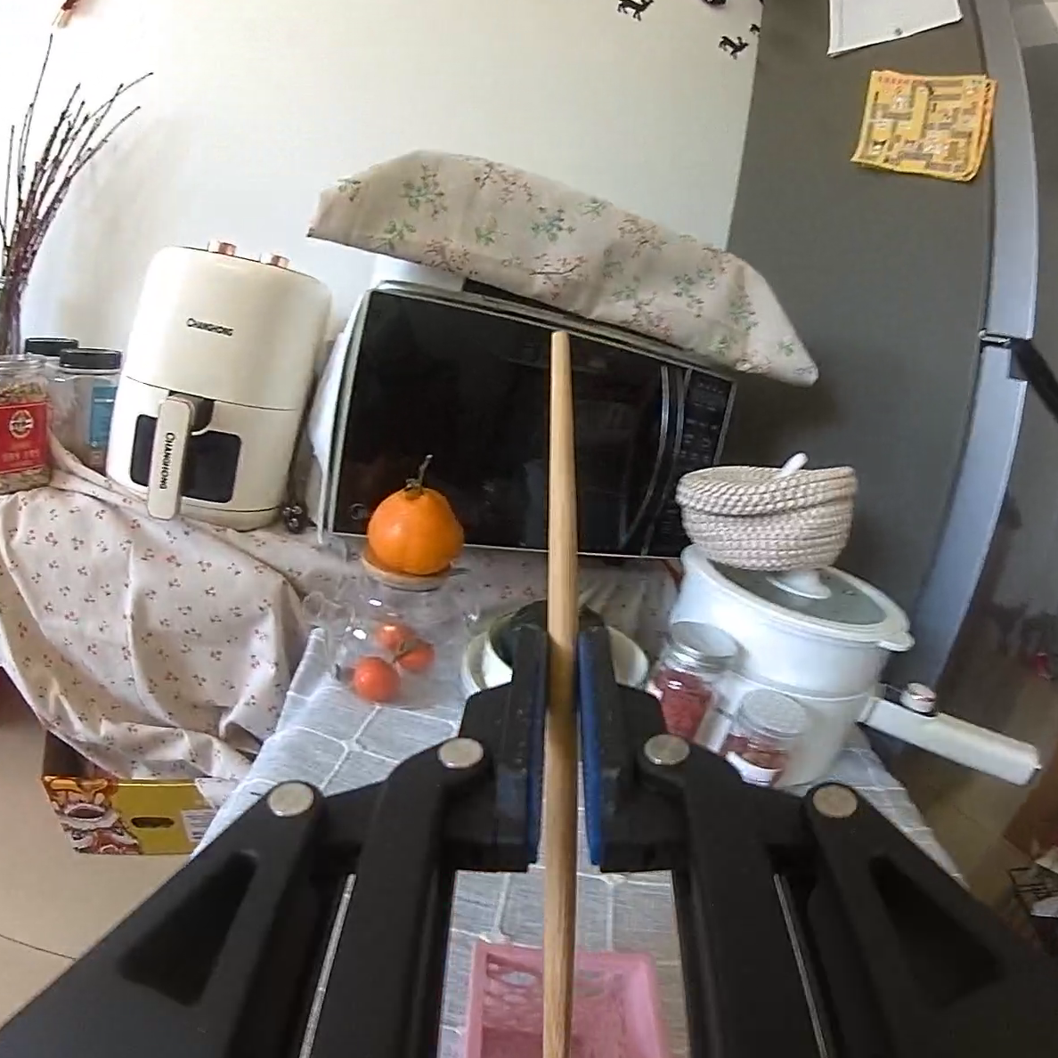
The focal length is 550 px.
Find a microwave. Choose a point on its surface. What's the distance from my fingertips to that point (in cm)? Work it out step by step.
Where the fingertips would meet: at (560, 651), depth ≈ 13.1 cm
Microwave: at (443, 375), depth ≈ 50.6 cm
Forward = object depth − fingertip depth = 50.6 − 13.1 = 37.5 cm
Right of the fingertips ≈ -11.2 cm
Down from the fingertips ≈ -16.2 cm
Distance = √(forward² + right² + down²) = √(37.5² + (-11.2)² + (-16.2)²) = 42.4 cm
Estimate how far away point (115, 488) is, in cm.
44.0
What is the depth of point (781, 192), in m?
0.795
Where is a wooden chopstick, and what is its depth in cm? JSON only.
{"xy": [563, 608], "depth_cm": 12.8}
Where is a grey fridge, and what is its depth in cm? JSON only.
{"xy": [953, 311], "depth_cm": 52.7}
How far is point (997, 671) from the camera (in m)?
0.687
